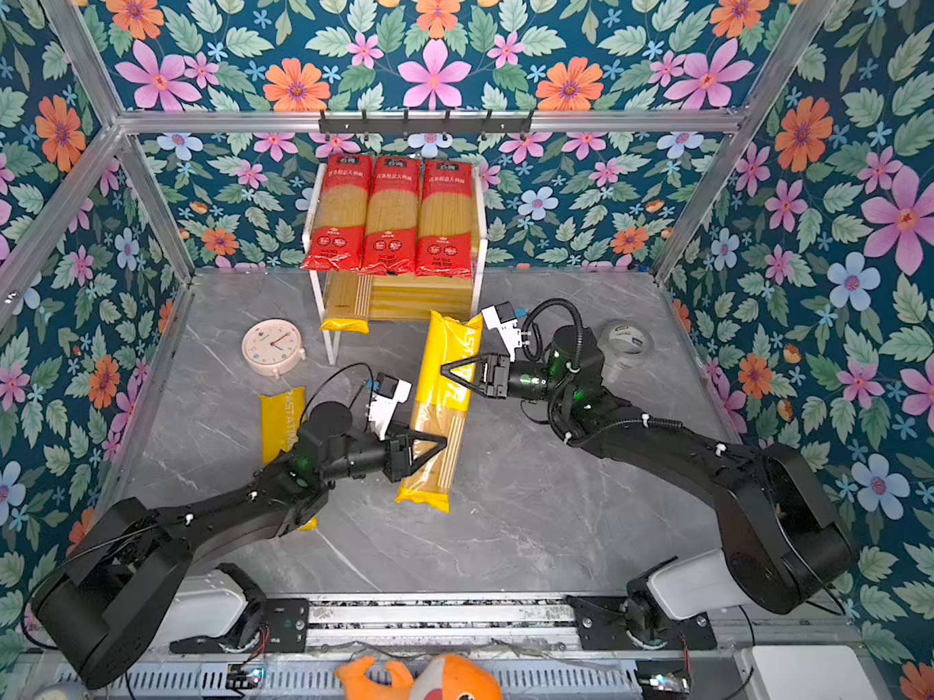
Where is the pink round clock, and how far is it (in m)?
(273, 345), 1.058 m
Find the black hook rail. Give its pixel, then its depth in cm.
(365, 125), 93.6 cm
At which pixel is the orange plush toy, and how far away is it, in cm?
(445, 675), 64.5 cm
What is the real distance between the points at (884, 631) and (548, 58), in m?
1.01
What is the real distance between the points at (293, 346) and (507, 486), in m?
0.51
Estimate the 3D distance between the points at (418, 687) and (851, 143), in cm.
100.2
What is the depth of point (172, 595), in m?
0.46
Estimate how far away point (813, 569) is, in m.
0.44
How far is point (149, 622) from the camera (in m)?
0.45
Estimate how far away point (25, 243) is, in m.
0.73
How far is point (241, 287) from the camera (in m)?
1.22
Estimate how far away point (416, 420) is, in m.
0.75
